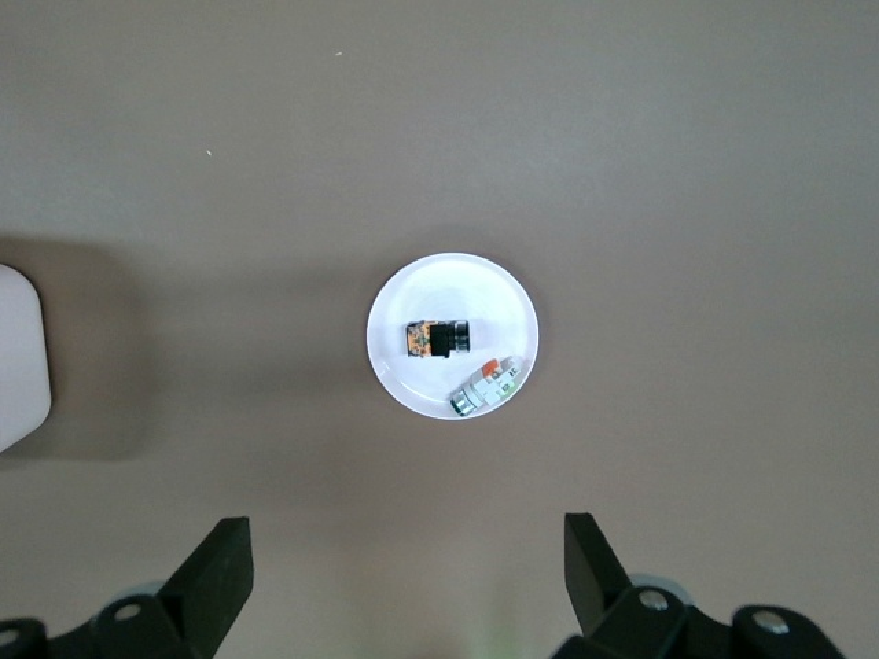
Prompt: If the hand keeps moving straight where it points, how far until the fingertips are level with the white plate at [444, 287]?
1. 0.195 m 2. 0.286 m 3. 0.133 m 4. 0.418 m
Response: 4

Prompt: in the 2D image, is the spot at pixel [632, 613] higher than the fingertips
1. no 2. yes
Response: 1

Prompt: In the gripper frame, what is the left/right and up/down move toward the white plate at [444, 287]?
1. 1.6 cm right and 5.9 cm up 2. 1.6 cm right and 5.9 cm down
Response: 1

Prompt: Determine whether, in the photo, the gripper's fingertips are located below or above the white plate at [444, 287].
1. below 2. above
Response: 1

